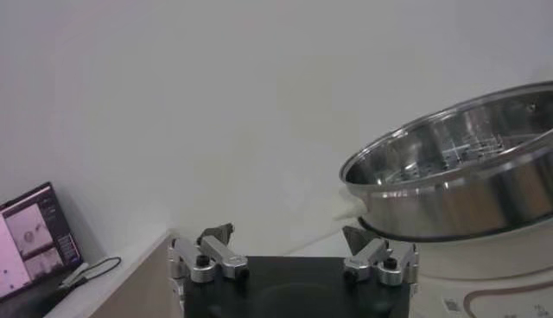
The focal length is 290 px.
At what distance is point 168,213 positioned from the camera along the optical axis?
776mm

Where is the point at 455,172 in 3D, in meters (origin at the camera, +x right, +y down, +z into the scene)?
(0.165, 0.011, 0.262)

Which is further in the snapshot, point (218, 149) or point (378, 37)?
point (218, 149)

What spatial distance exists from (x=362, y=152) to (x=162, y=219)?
57.5cm

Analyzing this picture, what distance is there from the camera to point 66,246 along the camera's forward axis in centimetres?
76.4

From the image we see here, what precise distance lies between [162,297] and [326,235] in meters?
0.45

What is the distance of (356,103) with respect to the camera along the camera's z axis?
68.0 cm

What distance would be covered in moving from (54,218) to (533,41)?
1.25 meters

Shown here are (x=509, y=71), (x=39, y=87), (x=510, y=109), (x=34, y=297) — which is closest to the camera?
(x=510, y=109)

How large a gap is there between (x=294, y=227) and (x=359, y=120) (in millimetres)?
322

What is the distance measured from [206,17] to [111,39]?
251 millimetres

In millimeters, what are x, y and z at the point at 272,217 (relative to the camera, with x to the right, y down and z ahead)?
(-14, 151, 754)

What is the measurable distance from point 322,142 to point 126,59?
1.768 ft

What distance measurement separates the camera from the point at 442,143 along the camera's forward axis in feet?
1.57

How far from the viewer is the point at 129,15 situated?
698 mm

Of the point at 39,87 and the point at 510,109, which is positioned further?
the point at 39,87

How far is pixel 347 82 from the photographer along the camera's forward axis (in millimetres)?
673

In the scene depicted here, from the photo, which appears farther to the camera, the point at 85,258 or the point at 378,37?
the point at 85,258

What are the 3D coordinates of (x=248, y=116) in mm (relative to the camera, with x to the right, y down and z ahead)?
(-74, -110, 711)

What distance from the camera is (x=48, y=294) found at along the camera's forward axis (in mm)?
575

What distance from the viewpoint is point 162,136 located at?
0.74 m

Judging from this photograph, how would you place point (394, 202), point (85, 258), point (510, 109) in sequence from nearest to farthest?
point (394, 202) → point (510, 109) → point (85, 258)

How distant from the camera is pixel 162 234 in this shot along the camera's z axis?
752 millimetres
